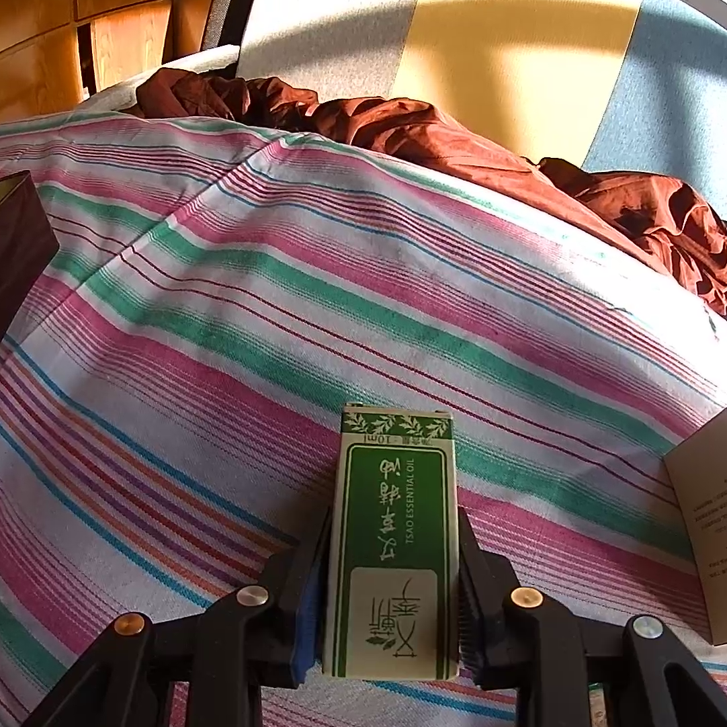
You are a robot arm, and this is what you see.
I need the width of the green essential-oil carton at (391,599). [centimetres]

3.0 centimetres

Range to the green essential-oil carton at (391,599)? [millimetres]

About 88 millimetres from the camera.

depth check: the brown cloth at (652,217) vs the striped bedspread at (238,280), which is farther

The brown cloth is deeper.

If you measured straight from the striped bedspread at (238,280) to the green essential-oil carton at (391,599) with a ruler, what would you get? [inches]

Roughly 5.7 inches.

